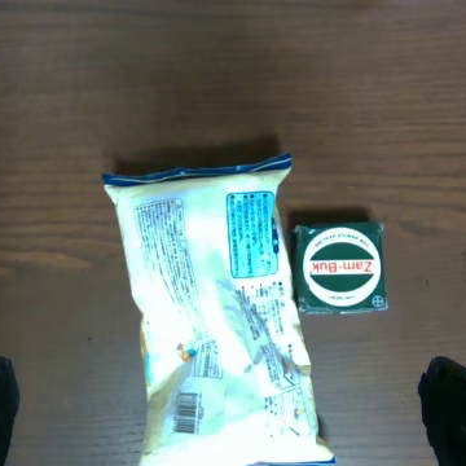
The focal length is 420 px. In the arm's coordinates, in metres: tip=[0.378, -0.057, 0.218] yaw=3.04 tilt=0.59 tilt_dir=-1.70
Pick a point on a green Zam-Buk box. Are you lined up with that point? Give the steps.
Green Zam-Buk box: at (339, 267)
Where the gripper would land: (209, 322)
Error right in the image ≈ 0.092 m
Error up in the image ≈ 0.037 m
Image right, in the arm's axes = (cos(yaw), sin(yaw)) = (cos(3.04), sin(3.04)) = (-0.995, 0.101)
Image up, in the arm's axes = (-sin(yaw), cos(yaw)) = (-0.101, -0.995)
Move = error right × image right + error up × image up = 0.092 × (-0.995, 0.101) + 0.037 × (-0.101, -0.995) = (-0.095, -0.028) m
Target = tip + move = (0.378, -0.057) + (-0.095, -0.028) = (0.283, -0.085) m
Distance to move = √((-0.095)² + (-0.028)²) = 0.099 m
Lined up (within 0.02 m)? 0.099 ≥ 0.02, so no
